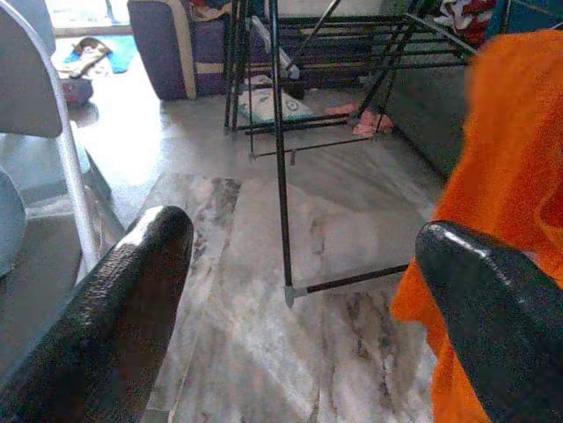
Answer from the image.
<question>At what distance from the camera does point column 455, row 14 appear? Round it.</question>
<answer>50 inches</answer>
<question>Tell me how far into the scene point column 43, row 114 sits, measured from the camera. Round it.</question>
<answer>17 inches</answer>
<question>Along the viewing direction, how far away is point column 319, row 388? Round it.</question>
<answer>30 inches</answer>
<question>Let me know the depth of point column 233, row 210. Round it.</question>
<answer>44 inches</answer>
